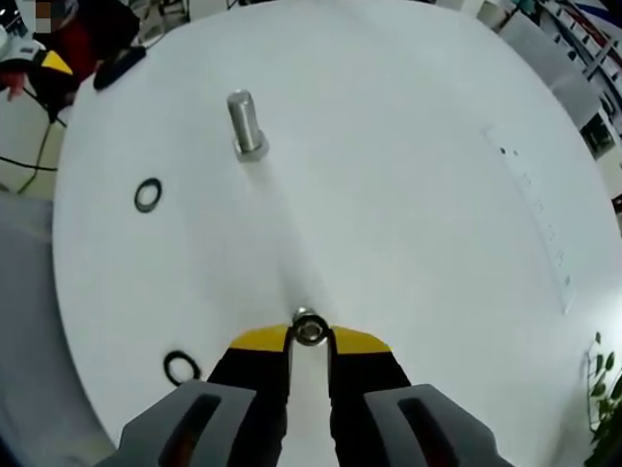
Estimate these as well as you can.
Query: Can you tell how far the small bolt at pixel (309, 329) is from the camera? No need to be exact.
Result: Somewhere near 13 cm.
Query: What distance separates the white table at pixel (407, 170) from the camera? No need to be exact.
Result: Close to 22 cm.
Query: So how far away from us is the point at (322, 426) in this picture? No need to be exact.
Result: Depth: 15 cm.
Query: How far does the camera sit from the point at (402, 121)? No need to be exact.
Result: The camera is 24 cm from the point at (402, 121).
Query: Distance of the point at (113, 208) from the lens? No need to be exact.
Result: I'd estimate 19 cm.
